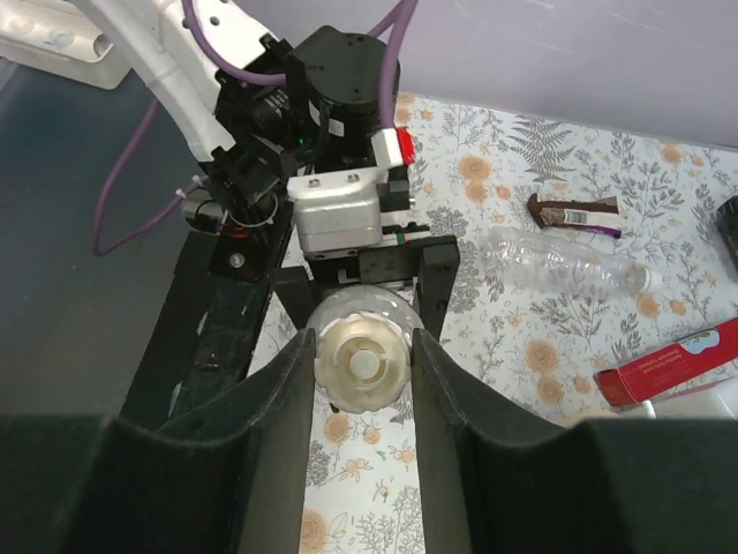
To bring the floral cloth seen at (x=536, y=345) to the horizontal middle of the image, push it to the left.
With the camera unmoved, the horizontal direction the bottle seen at (x=547, y=262) must move in to be centred is left.
